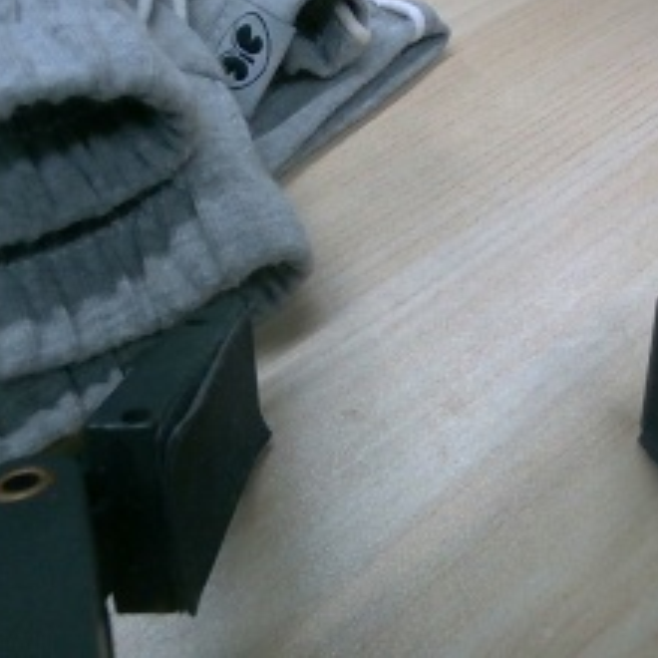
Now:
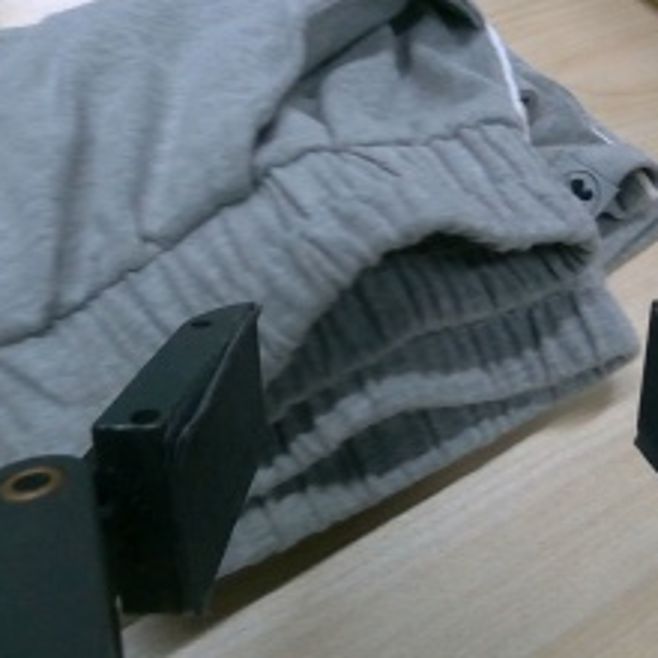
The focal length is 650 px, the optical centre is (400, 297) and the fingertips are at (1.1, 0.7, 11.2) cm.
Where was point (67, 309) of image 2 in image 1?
out of view
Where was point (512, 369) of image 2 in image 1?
[100, 311]
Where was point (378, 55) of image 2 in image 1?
out of view
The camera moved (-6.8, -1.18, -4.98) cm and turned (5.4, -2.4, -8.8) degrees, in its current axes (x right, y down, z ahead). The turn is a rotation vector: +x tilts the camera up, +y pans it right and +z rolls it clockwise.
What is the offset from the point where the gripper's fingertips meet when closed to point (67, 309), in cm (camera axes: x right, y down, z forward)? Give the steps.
In image 1: out of view, so can't triangulate
Depth by eye: about 12.7 cm
Right of the camera = (x - centre x) * depth / focal length = (67 - 400) * 12.7 / 650 = -6.5 cm
Down from the camera = (y - centre y) * depth / focal length = (309 - 297) * 12.7 / 650 = 0.2 cm
From the fingertips = (right, down, depth) - fingertips = (-6.5, 0.2, 12.7) - (1.1, 0.7, 11.2) = (-7.6, -0.5, 1.5) cm
Would closing now pinch that exact spot? no
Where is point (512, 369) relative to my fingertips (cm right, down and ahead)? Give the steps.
In image 1: (100, 311)
Lens distortion: small
Without the rotation = (100, 311) rotated by (-5.4, 2.4, 8.8) degrees = (128, 328)
Disparity in x = 128 - 512 = -384 px
Pixels from centre = 128 - 400 = -272 px
Depth = (focal length * move right - pixels from centre * move ahead) / disparity = (650 * (-6.8) - (-272) * (-4.98)) / (-384) = (-4420 - 1354.56) / (-384) = -5774.56 / (-384) = 15.0 cm
Right of the camera = (x - centre x) * depth / focal length = (512 - 400) * 15.0 / 650 = 2.6 cm
Down from the camera = (y - centre y) * depth / focal length = (369 - 297) * 15.0 / 650 = 1.7 cm
From the fingertips = (right, down, depth) - fingertips = (2.6, 1.7, 15.0) - (1.1, 0.7, 11.2) = (1.5, 1.0, 3.8) cm
Would closing now pinch that exact spot? no
